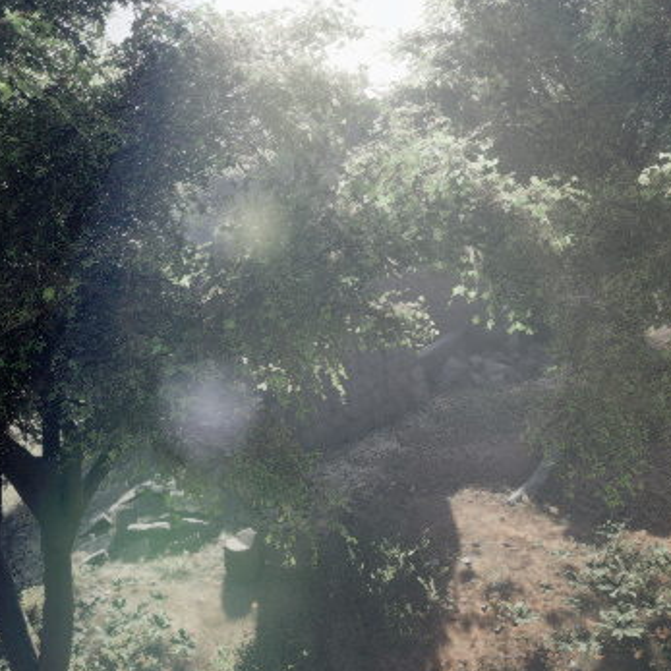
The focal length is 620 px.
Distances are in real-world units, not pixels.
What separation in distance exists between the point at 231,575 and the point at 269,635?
4.11 ft

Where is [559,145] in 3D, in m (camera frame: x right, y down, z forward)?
(2.78, -2.46, 8.42)

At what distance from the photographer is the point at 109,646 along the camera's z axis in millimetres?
7522

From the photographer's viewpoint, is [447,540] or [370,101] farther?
[447,540]

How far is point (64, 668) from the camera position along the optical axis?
5.90 metres

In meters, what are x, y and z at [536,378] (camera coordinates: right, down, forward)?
(5.03, 1.04, 17.33)

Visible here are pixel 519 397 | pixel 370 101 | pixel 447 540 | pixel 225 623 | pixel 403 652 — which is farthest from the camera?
pixel 519 397

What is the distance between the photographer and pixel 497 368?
17.8 m

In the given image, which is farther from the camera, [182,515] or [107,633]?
[182,515]

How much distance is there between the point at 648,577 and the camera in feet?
26.7

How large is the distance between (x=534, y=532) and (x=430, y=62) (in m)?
6.79

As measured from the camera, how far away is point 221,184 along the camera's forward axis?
82.4 feet

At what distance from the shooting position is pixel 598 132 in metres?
8.37

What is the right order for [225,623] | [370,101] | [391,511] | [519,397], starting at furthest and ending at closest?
1. [519,397]
2. [391,511]
3. [225,623]
4. [370,101]

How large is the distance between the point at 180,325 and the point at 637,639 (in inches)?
244

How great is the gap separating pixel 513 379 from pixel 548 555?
9.65 metres

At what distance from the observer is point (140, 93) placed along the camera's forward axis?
3528 mm

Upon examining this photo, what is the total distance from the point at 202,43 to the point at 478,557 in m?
7.48

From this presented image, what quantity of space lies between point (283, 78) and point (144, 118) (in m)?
0.94

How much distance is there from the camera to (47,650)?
5754 millimetres

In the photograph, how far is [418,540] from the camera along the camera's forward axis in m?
9.35

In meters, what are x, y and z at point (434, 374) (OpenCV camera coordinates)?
(2.61, 1.04, 18.37)

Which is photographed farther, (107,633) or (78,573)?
(78,573)
